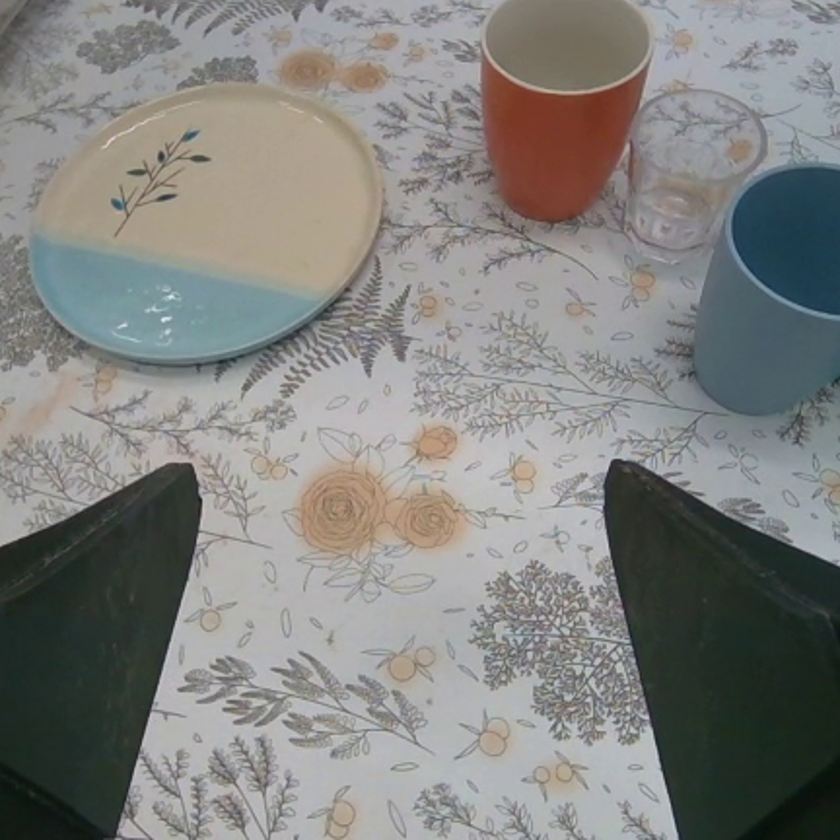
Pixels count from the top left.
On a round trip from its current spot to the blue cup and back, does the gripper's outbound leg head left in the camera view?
No

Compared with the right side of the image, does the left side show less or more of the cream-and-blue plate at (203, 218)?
More

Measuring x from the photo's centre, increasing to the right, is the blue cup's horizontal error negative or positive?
Positive

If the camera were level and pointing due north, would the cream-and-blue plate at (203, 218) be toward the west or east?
West

